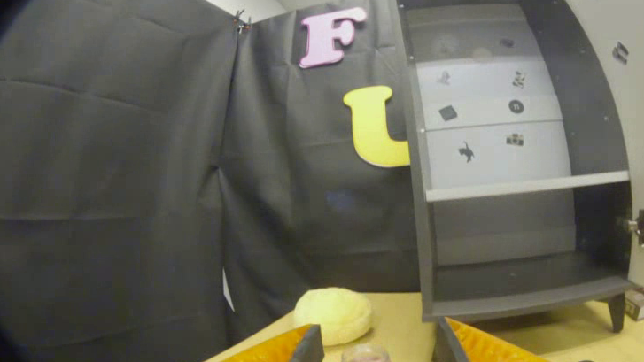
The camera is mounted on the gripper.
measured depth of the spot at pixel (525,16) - 544 mm
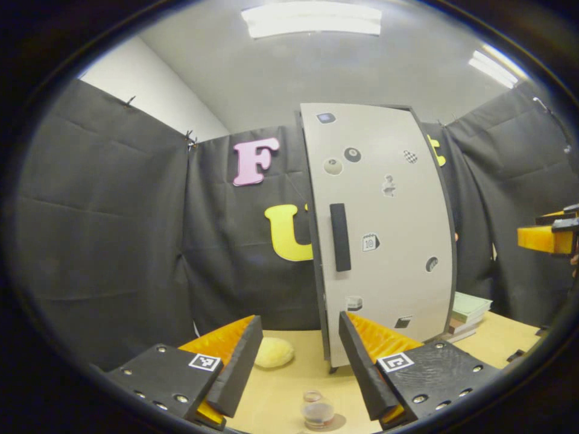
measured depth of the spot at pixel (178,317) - 792 mm
